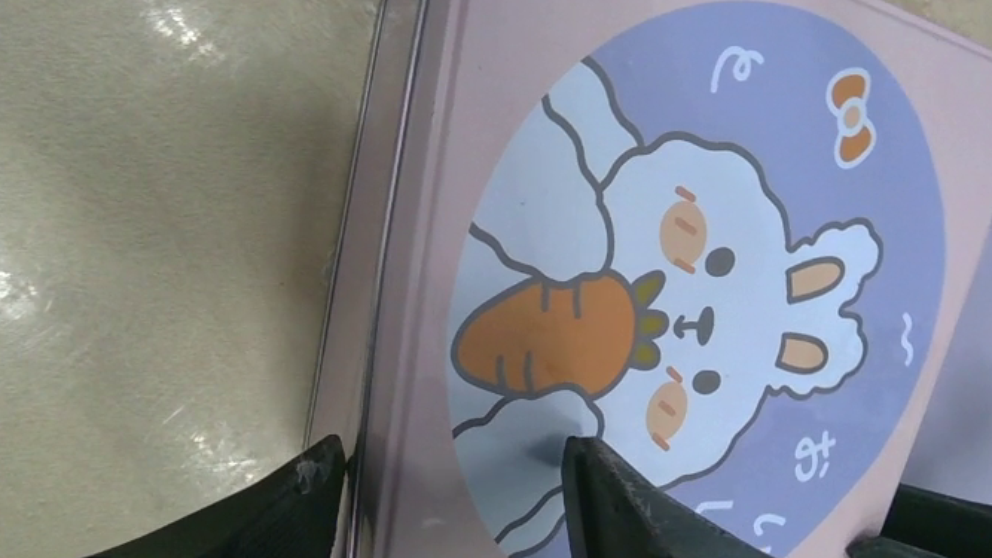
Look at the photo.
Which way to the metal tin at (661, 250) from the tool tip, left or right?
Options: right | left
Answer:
right
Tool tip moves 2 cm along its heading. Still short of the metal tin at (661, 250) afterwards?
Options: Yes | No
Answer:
Yes
